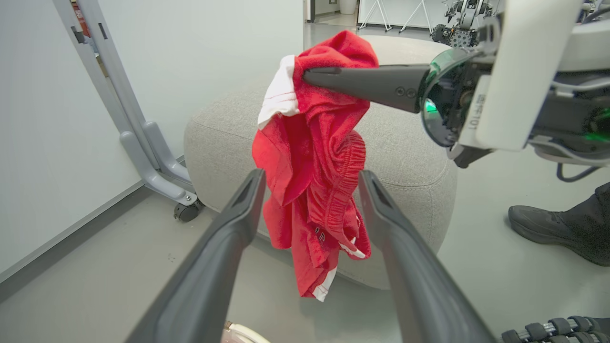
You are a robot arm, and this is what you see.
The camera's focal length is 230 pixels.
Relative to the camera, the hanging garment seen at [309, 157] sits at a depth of 7.0 inches.
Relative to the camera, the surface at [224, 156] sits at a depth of 17.8 inches.
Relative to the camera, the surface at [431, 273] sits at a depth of 2.5 inches.
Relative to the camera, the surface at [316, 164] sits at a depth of 6.8 inches.
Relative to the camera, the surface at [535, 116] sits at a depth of 3.6 inches.
